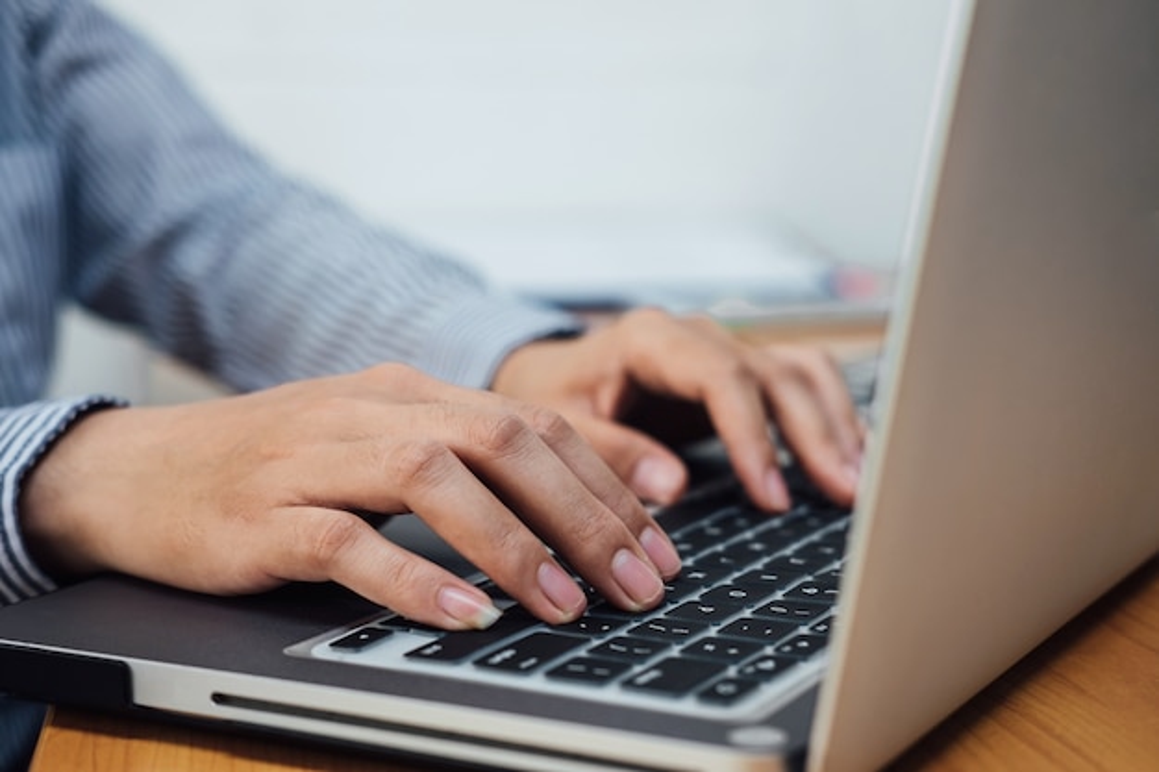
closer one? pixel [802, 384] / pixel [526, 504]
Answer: pixel [526, 504]
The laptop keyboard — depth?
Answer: 55.8 cm
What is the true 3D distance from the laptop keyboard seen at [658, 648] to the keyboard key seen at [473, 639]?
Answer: 4.7 cm
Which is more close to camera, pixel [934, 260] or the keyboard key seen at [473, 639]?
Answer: pixel [934, 260]
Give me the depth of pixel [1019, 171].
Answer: 49.8 cm
